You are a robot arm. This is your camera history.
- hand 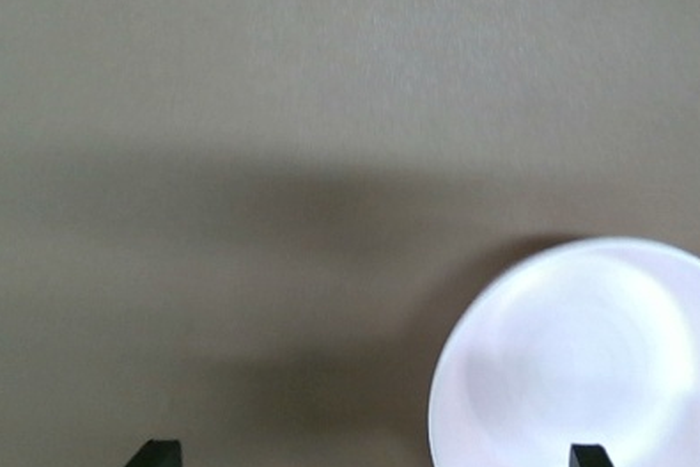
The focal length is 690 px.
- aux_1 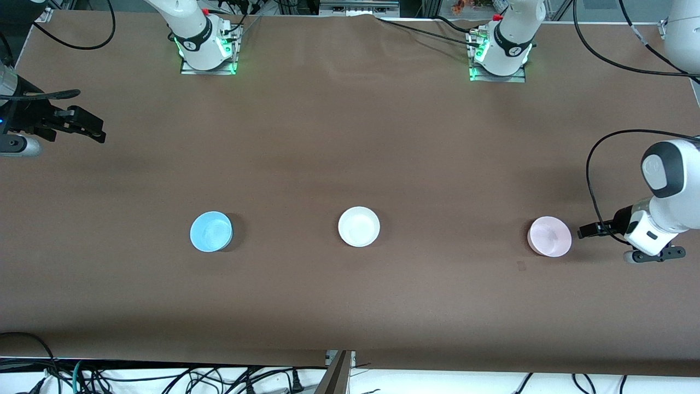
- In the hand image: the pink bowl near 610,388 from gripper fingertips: 5 inches
